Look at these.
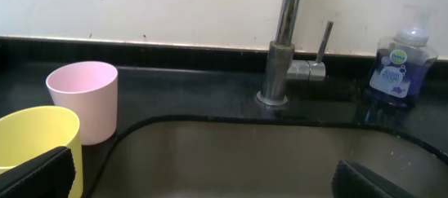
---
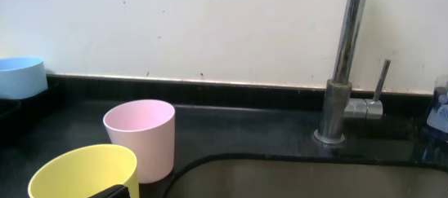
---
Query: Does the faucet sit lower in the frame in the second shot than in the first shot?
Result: yes
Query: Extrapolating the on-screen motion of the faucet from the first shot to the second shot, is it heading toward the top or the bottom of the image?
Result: the bottom
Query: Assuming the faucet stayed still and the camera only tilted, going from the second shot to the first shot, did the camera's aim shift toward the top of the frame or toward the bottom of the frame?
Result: toward the bottom of the frame
